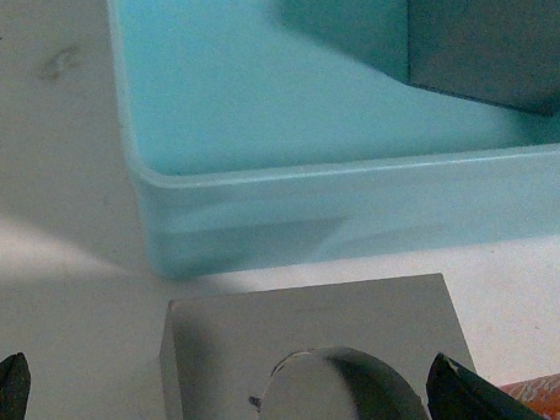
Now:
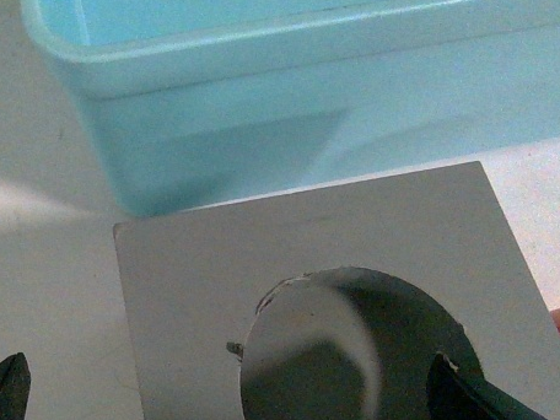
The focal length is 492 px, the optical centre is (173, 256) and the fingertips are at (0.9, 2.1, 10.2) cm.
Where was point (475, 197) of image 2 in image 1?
[437, 302]
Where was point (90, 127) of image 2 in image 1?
[149, 218]
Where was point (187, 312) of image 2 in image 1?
[221, 371]
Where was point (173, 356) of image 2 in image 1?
[209, 404]
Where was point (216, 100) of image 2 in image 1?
[249, 209]
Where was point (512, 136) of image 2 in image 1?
[480, 238]
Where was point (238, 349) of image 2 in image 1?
[257, 402]
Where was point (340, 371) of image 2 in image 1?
out of view
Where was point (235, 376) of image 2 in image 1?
out of view
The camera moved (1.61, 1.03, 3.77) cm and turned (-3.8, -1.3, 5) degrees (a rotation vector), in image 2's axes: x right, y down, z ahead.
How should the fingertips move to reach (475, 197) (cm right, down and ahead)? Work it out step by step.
In image 1: (437, 302)
Lens distortion: small
Corrected for the turn = (437, 302) rotated by (3.8, 1.3, -5) degrees = (452, 246)
Shift in y = 246 - 197 = 49 px
Pixels from centre = 246 - 256 = -10 px
Depth = (focal length * move down - pixels from centre * move ahead) / shift = (492 * 1.03 - (-10) * 3.77) / 49 = (506.76 - (-37.7)) / 49 = 544.46 / 49 = 11.1 cm
Right of the camera = (x - centre x) * depth / focal length = (475 - 173) * 11.1 / 492 = 6.8 cm
Down from the camera = (y - centre y) * depth / focal length = (197 - 256) * 11.1 / 492 = -1.3 cm
Offset = (right, down, depth) - fingertips = (6.8, -1.3, 11.1) - (0.9, 2.1, 10.2) = (5.9, -3.4, 0.9) cm
Would closing now pinch that exact spot? no
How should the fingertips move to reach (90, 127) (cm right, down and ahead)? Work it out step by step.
In image 1: (149, 218)
Lens distortion: small
Corrected for the turn = (149, 218) rotated by (3.8, 1.3, -5) degrees = (155, 187)
Shift in x = 155 - 90 = 65 px
Pixels from centre = 155 - 173 = -18 px
Depth = (focal length * move right - pixels from centre * move ahead) / shift = (492 * 1.61 - (-18) * 3.77) / 65 = (792.12 - (-67.86)) / 65 = 859.98 / 65 = 13.2 cm
Right of the camera = (x - centre x) * depth / focal length = (90 - 173) * 13.2 / 492 = -2.2 cm
Down from the camera = (y - centre y) * depth / focal length = (127 - 256) * 13.2 / 492 = -3.5 cm
Offset = (right, down, depth) - fingertips = (-2.2, -3.5, 13.2) - (0.9, 2.1, 10.2) = (-3.1, -5.6, 3.0) cm
Would closing now pinch that exact spot? no
